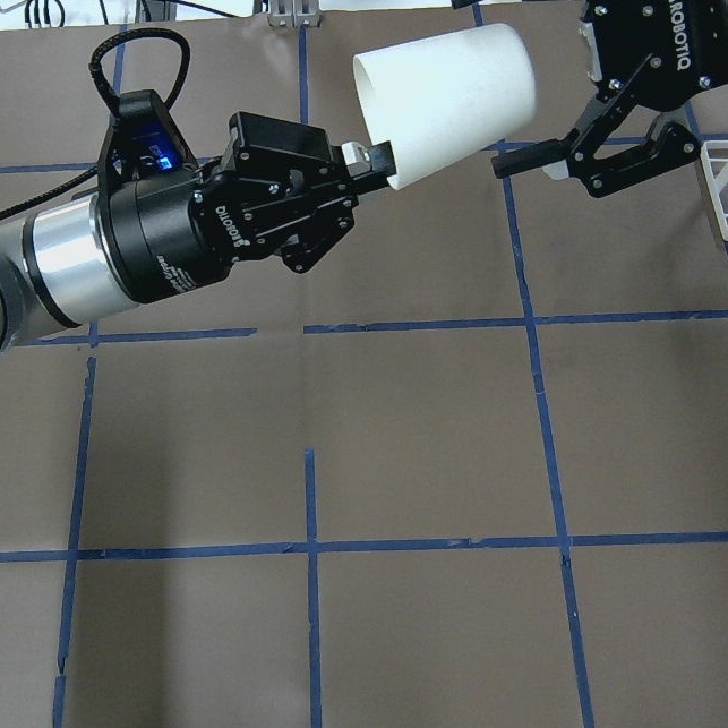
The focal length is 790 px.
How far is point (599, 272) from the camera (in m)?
0.897
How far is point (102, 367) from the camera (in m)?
0.877
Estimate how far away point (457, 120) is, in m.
0.411
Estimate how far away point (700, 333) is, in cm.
86.1
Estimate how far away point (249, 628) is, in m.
0.757
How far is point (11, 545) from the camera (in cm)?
80.0
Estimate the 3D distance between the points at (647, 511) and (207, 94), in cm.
71.8
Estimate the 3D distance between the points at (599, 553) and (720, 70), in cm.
51.8
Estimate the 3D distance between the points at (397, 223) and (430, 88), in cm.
53.6
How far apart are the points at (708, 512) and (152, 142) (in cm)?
63.9
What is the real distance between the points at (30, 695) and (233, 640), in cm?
19.7
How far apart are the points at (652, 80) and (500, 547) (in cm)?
50.0
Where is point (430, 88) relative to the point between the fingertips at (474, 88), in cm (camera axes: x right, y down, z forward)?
-2.9, 0.8, -2.6
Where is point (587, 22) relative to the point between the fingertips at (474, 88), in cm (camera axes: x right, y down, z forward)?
5.0, -2.5, -2.8
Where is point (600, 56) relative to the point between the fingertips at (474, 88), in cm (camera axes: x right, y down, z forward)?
5.9, -0.9, -2.4
